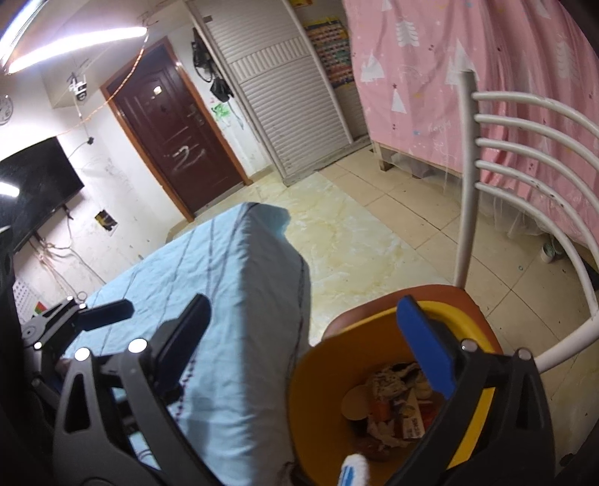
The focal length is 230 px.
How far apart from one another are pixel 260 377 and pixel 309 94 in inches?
79.94

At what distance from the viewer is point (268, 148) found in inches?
72.71

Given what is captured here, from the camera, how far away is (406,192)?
1381 mm

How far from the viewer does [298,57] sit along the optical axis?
58.69 inches

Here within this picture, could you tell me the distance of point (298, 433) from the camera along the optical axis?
0.594 ft

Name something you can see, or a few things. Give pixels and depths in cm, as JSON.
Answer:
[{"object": "yellow bin", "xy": [318, 378], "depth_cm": 26.0}, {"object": "paper cup", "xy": [356, 403], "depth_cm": 30.8}, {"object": "white chair", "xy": [468, 187], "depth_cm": 29.7}, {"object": "table", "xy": [210, 262], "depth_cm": 26.5}, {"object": "dark red door", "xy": [176, 127], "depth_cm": 200.3}, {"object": "white shutter cabinet", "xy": [285, 94], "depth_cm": 163.9}]

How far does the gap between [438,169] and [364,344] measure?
1.245m

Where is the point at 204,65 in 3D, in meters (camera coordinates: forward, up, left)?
(1.345, 1.359, 0.789)

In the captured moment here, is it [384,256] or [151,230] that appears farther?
[151,230]

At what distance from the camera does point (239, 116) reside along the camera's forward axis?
6.998 feet

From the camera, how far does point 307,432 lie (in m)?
0.196

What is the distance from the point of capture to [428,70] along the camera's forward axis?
0.771 m

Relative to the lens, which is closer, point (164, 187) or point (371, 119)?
point (371, 119)

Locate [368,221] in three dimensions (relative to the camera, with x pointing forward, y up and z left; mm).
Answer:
(1343, 88, -388)

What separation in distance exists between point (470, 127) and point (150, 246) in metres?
2.493

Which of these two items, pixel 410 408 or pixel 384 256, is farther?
pixel 384 256

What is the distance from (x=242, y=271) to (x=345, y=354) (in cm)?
17.6

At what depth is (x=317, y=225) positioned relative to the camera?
4.923 ft
